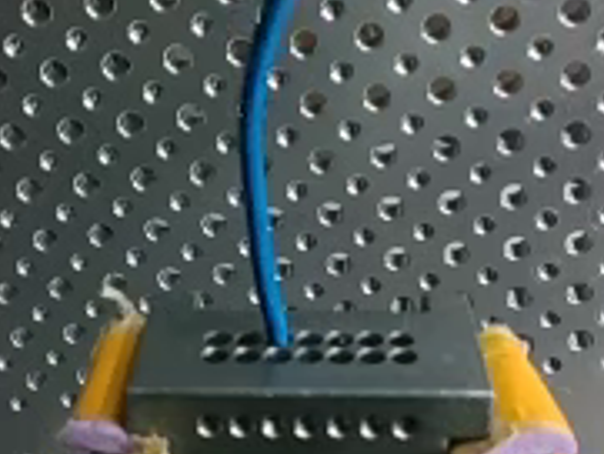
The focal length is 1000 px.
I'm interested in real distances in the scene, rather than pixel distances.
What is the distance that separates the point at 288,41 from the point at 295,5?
0.039 ft

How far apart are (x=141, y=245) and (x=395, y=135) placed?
0.10 metres

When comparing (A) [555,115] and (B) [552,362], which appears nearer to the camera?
(A) [555,115]

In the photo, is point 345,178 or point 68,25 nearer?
point 68,25

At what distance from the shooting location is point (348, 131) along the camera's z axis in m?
0.32

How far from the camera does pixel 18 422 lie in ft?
1.28

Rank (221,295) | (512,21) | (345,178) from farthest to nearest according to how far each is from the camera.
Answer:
(221,295), (345,178), (512,21)

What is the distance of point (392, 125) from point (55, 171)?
0.369ft

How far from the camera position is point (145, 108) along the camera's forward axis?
0.32 meters

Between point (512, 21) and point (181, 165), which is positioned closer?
point (512, 21)

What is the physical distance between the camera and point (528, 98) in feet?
1.01

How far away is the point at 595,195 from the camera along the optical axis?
12.70 inches

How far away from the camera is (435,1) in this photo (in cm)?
29.5

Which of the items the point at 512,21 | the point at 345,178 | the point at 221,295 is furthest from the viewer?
the point at 221,295

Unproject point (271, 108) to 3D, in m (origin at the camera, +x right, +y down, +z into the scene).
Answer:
(-0.009, -0.037, 0.316)

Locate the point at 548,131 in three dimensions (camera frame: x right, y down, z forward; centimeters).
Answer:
(7.7, -3.0, 31.3)

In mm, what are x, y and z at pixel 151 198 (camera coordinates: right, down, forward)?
(-50, -10, 335)

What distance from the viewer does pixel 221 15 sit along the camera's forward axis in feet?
0.99

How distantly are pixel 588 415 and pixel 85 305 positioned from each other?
0.613ft

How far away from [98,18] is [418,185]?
11.4cm

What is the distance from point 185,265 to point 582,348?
142 mm

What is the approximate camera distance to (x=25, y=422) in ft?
1.28

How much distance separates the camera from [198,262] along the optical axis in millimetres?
347
